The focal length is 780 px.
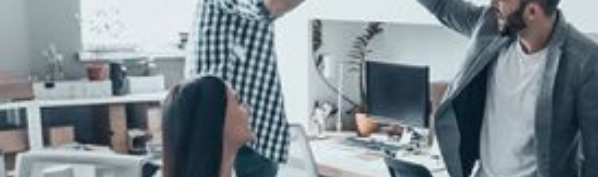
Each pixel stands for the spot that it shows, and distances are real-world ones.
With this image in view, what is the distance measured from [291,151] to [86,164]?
61cm

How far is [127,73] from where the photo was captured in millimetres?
2587

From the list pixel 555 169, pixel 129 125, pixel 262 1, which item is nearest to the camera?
pixel 555 169

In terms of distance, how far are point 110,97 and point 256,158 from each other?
26.4 inches

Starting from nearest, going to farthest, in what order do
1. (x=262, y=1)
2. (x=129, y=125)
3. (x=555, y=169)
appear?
1. (x=555, y=169)
2. (x=262, y=1)
3. (x=129, y=125)

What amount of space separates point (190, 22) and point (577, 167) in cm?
120

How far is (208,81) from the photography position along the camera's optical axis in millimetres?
1762

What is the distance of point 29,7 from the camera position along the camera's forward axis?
101 inches

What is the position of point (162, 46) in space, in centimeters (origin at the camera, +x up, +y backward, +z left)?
(12, -246, 39)

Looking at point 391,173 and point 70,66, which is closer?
point 391,173

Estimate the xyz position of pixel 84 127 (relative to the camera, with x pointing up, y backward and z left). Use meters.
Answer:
(-0.13, -2.67, 0.67)

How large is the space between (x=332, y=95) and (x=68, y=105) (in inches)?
35.3

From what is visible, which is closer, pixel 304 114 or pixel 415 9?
pixel 415 9

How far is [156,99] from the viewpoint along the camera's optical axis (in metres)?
2.36

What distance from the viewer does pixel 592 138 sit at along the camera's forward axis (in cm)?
158

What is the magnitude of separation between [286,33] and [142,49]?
58 cm

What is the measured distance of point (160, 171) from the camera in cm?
188

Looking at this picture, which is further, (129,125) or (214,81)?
(129,125)

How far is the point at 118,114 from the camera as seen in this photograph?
102 inches

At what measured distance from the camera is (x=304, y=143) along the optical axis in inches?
90.8

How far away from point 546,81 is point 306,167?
2.93ft

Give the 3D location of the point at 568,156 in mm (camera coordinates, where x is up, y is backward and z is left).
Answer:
(-148, -1628, -584)

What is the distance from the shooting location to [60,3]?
2560 mm
